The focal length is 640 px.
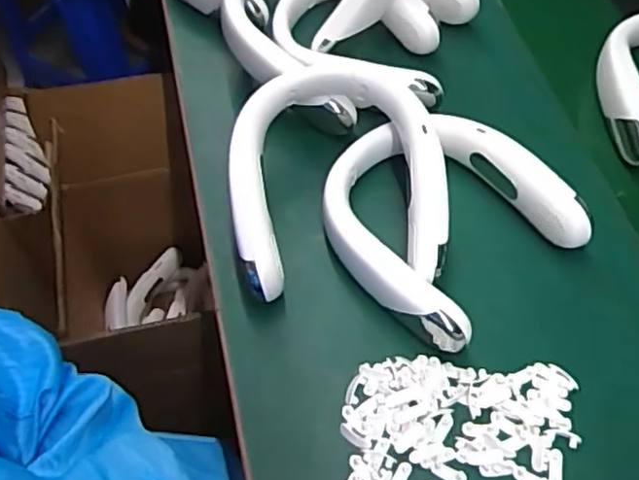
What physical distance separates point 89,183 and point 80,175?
2.0 cm

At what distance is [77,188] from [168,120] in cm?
18.2

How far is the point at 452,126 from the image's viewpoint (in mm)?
628

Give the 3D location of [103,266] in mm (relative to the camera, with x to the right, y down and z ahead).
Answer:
(-387, 48, 1144)

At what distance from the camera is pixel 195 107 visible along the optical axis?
2.138 ft

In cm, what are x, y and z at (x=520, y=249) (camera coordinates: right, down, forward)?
(18.9, 0.9, 60.3)

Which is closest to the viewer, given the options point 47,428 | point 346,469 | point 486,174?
point 47,428

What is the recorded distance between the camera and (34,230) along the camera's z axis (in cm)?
111.4

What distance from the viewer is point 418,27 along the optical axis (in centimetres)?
69.5

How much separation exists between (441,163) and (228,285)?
21.4 cm

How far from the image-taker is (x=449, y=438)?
0.51 metres

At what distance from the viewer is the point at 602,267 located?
0.60m

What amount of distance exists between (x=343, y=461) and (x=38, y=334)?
241 mm

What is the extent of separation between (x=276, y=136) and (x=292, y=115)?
2.8 centimetres

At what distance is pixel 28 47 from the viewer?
1.45 meters

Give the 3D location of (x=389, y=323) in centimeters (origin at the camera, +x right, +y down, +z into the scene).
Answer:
(6.0, 7.2, 55.4)

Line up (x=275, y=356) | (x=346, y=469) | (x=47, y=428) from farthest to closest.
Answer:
(x=275, y=356) → (x=346, y=469) → (x=47, y=428)

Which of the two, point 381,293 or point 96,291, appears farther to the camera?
point 96,291

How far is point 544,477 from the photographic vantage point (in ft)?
1.62

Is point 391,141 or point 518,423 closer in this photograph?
point 518,423

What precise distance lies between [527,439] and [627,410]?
0.296 ft

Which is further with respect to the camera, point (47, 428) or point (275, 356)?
point (275, 356)

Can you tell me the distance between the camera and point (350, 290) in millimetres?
573
